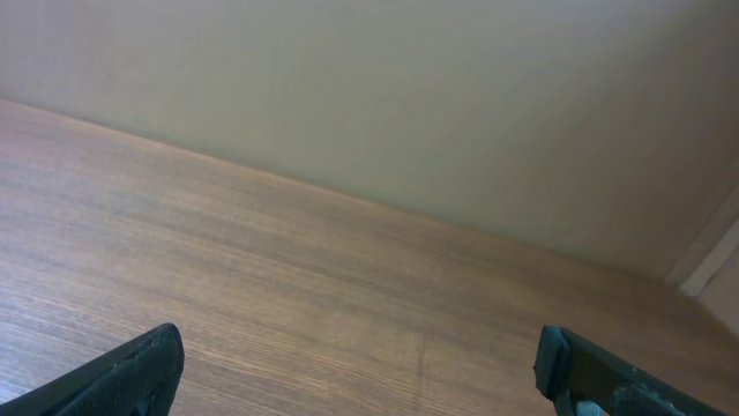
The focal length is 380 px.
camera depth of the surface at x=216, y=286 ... 36.7 cm
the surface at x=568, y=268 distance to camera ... 59.2 cm
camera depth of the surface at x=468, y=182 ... 61.8 cm
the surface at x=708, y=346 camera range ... 49.2 cm
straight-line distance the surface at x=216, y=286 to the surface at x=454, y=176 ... 40.5 cm
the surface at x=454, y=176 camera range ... 61.7 cm
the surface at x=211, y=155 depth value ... 64.9 cm
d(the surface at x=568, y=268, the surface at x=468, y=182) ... 20.9 cm
